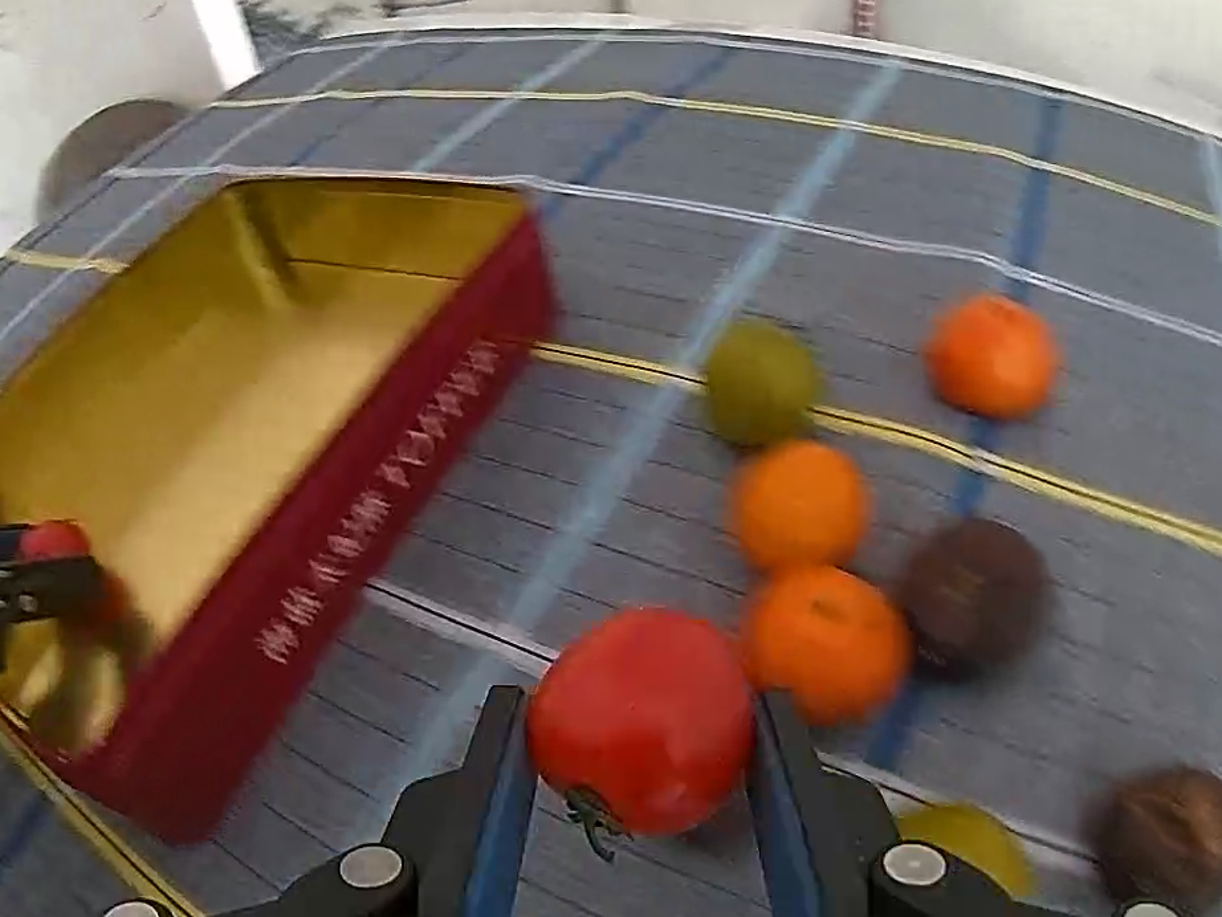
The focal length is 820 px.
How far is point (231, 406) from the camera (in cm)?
29.4
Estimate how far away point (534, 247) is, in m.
0.27
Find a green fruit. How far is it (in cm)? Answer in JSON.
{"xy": [758, 377], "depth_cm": 22.7}
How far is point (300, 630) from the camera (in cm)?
20.3
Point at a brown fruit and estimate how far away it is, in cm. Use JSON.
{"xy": [1170, 831], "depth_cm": 13.4}
